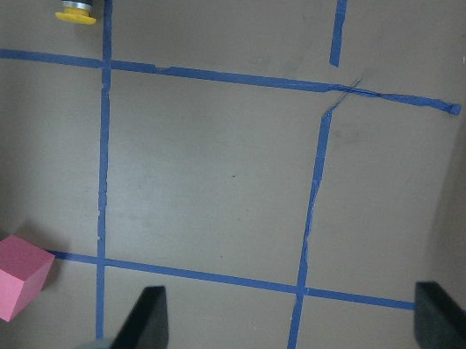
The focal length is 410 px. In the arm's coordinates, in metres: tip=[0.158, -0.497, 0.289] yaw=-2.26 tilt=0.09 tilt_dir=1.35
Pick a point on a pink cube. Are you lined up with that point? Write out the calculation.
Pink cube: at (11, 270)
Where the gripper would land: (293, 160)
Offset right in the image: about -0.309 m
Offset up in the image: about -0.113 m
Image right, in the arm's axes = (cos(yaw), sin(yaw)) = (cos(-2.26), sin(-2.26)) = (-0.636, -0.772)
Image up, in the arm's axes = (-sin(yaw), cos(yaw)) = (0.772, -0.636)
Move = offset right * image right + offset up * image up = -0.309 * (-0.636, -0.772) + (-0.113) * (0.772, -0.636) = (0.109, 0.310) m
New position = tip + move = (0.158, -0.497) + (0.109, 0.310) = (0.267, -0.187) m
Distance to move = sqrt(0.109^2 + 0.310^2) = 0.329 m
Lined up (within 0.02 m)? 0.329 >= 0.02, so no
